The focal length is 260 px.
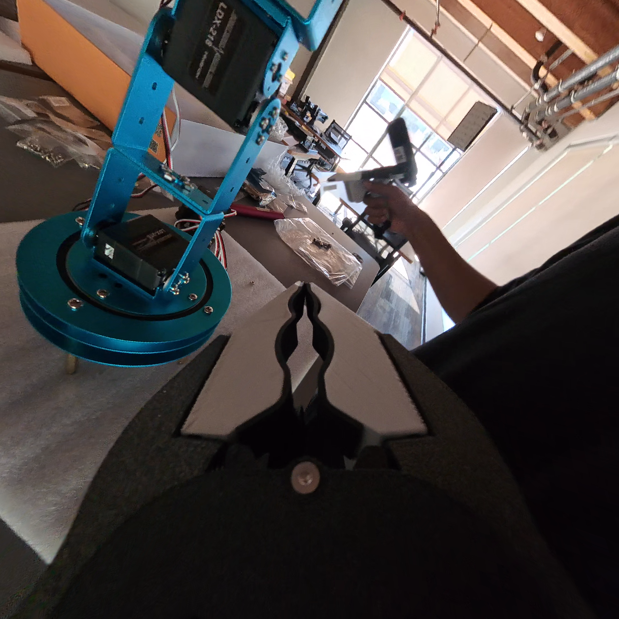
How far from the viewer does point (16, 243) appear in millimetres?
211

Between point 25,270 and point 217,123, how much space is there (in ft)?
1.620

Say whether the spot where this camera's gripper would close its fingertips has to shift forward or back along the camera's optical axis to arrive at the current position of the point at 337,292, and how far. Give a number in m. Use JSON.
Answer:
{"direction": "forward", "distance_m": 0.324}

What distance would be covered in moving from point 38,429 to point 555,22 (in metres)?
5.212

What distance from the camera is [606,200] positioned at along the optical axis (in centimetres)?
237.5

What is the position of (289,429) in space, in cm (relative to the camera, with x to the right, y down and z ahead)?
(-1.9, 11.5, 25.0)

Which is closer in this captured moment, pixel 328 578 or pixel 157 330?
pixel 328 578

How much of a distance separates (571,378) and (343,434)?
0.675 feet

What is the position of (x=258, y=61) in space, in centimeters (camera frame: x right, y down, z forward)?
(-2.2, -10.7, 11.2)

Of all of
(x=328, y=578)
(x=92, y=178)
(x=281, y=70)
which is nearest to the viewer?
(x=328, y=578)

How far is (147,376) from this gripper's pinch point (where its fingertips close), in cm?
15.3

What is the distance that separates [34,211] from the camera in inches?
9.48

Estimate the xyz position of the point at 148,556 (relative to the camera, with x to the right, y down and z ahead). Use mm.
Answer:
(-26, 40, 42)

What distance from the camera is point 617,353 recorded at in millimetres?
170

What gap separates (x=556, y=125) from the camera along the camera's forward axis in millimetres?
4383

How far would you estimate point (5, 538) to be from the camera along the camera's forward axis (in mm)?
126

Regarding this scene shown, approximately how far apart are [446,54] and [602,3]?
2122mm

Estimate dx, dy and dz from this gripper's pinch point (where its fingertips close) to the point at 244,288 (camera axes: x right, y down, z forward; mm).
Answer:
(-83, -12, 180)

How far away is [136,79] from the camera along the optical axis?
117 millimetres

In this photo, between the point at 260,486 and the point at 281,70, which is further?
the point at 281,70

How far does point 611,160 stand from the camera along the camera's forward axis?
9.075 ft

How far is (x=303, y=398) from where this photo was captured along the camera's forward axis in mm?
282

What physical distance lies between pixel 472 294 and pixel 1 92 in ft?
2.286

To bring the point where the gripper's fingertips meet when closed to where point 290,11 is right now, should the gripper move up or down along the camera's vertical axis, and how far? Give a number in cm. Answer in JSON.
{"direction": "up", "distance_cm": 10.2}

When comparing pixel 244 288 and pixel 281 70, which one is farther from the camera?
pixel 244 288

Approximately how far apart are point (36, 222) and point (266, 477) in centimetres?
31.7

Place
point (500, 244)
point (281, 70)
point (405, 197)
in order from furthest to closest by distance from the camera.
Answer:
1. point (500, 244)
2. point (405, 197)
3. point (281, 70)
